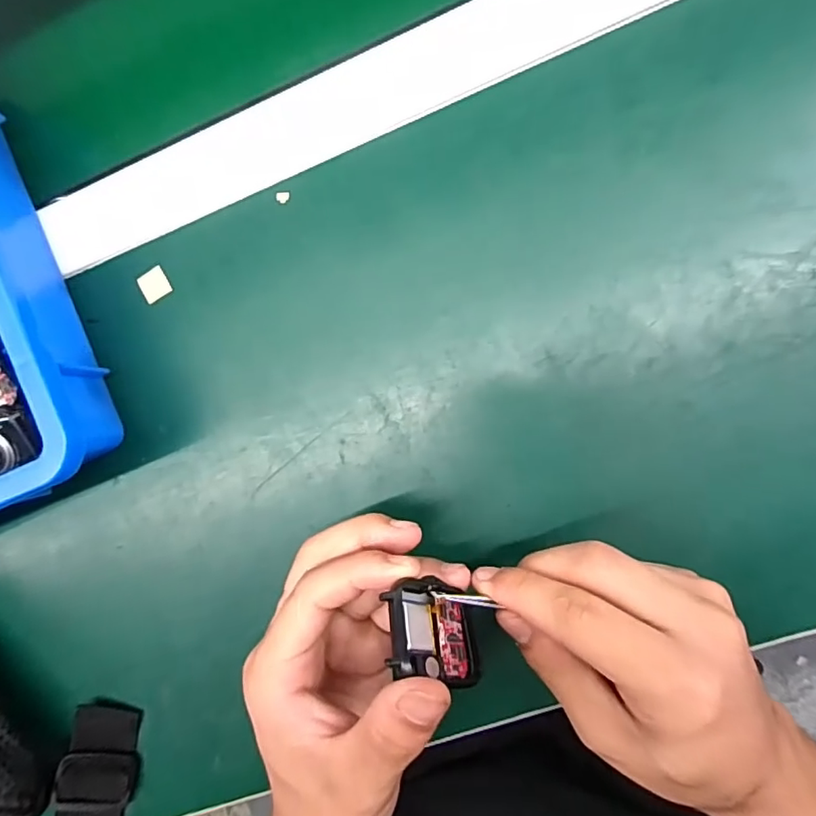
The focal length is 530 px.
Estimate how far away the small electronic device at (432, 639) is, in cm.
20.3
